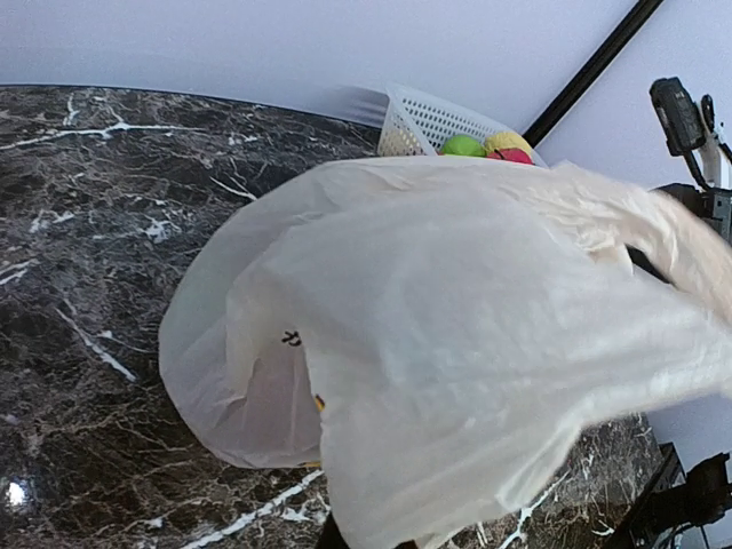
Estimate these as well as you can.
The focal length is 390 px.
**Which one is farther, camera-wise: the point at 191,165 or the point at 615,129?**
the point at 615,129

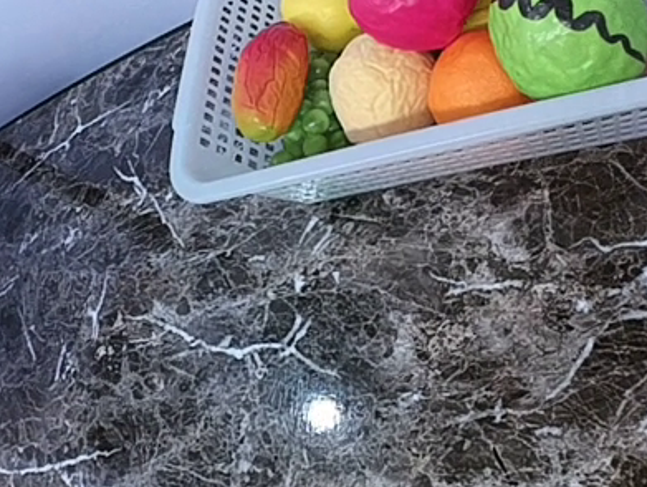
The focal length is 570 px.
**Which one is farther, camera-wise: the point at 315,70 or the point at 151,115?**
the point at 151,115

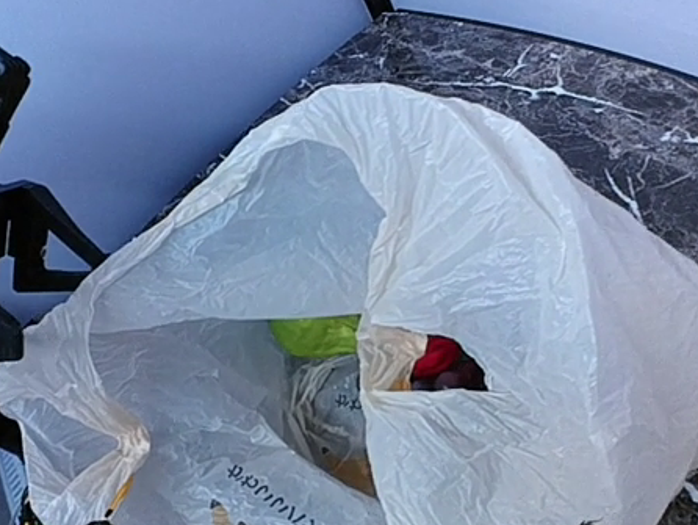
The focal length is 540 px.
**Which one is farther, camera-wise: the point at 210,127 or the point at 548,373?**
the point at 210,127

